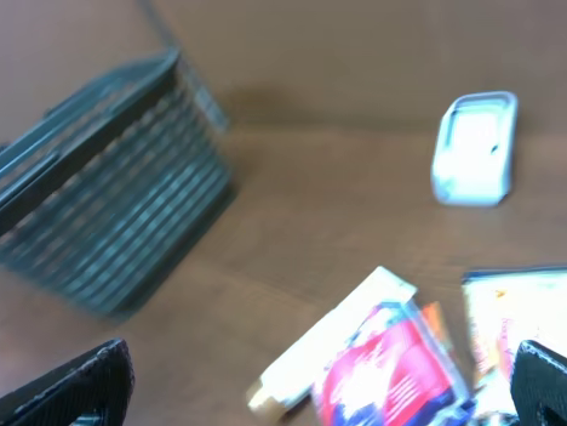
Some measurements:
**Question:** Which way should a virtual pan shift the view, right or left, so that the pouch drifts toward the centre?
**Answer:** Right.

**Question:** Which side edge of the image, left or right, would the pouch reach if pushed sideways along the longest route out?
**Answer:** Left.

